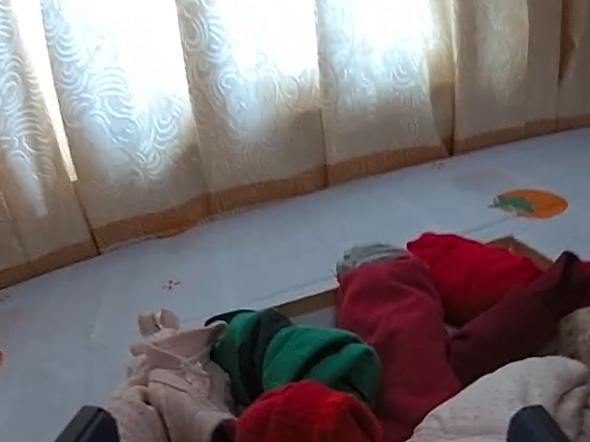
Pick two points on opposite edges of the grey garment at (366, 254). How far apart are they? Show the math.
Real size ≈ 4.2 cm
Endpoints: (337, 263), (395, 246)
Apparent size = √((395 − 337)² + (263 − 246)²) = 60 px
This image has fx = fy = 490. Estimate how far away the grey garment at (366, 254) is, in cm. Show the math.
Depth = focal length × real size / apparent size = 490 × 4.2 / 60 = 34.3 cm
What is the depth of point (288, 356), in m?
0.244
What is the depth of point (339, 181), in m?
0.628
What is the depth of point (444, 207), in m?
0.503
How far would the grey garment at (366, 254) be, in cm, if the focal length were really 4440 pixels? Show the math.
Depth = focal length × real size / apparent size = 4440 × 4.2 / 60 = 310.8 cm
